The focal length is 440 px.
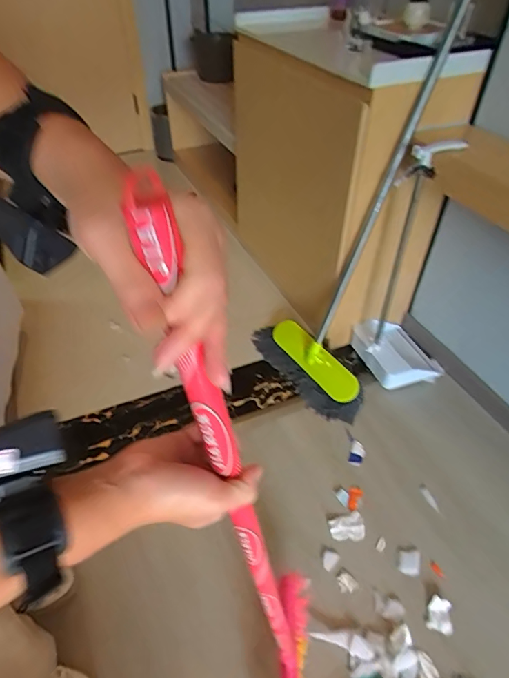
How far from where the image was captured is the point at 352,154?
3.558 feet

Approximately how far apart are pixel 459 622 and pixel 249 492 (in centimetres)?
92.0

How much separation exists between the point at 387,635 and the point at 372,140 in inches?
45.77

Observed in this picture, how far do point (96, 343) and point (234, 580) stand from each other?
0.925 metres

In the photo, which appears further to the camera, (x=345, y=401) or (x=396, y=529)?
(x=345, y=401)

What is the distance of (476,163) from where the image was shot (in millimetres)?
916

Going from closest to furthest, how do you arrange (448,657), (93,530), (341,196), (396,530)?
(93,530)
(448,657)
(396,530)
(341,196)

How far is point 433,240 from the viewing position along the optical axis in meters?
1.226

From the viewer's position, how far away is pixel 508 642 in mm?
923

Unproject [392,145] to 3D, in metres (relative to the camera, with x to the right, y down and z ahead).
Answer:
(0.343, -0.482, 1.093)

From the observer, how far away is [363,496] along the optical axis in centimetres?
114.3

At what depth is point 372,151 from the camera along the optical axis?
1142 mm

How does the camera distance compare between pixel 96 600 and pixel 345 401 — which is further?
pixel 345 401

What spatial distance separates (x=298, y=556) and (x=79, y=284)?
1.198m

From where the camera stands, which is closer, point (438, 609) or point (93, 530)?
point (93, 530)

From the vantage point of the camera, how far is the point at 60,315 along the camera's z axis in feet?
5.173

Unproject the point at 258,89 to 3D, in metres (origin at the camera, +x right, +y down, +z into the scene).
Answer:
(0.014, -0.795, 1.399)

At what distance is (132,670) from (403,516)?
2.302 feet

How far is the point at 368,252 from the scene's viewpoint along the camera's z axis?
1.366 m

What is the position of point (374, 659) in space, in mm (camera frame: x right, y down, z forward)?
(244, 652, 891)

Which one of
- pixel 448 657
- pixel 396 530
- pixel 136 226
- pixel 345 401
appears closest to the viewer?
pixel 136 226

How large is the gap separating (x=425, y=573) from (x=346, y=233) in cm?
88.2

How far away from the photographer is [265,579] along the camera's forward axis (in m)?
0.477
